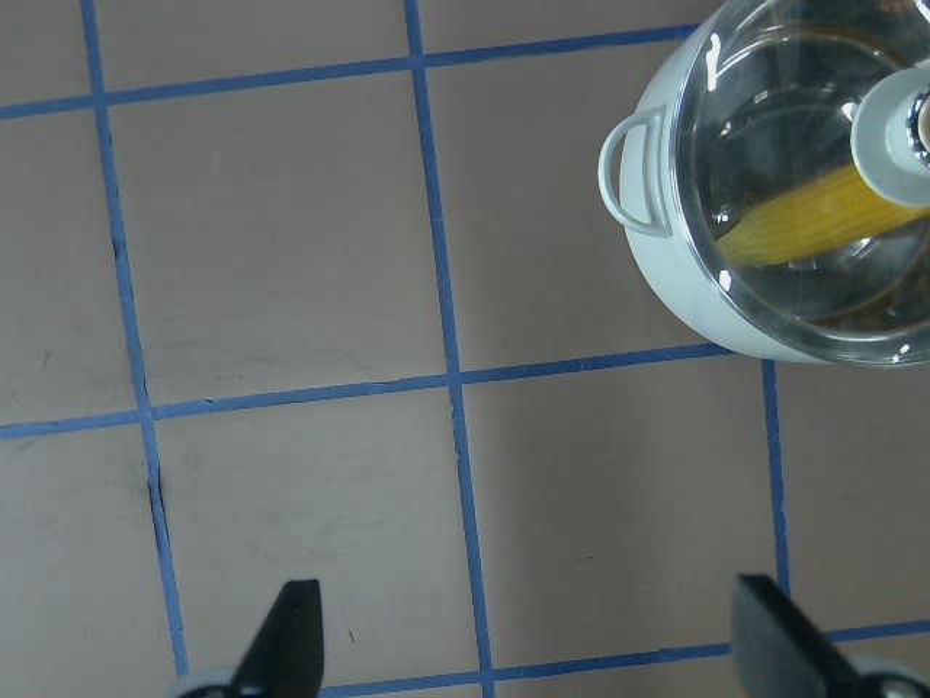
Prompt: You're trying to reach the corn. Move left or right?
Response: right

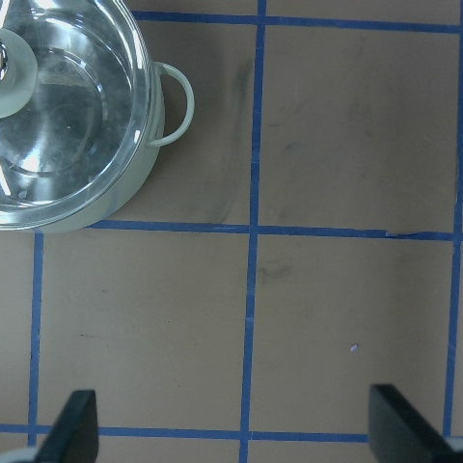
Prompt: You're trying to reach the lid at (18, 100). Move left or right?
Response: left

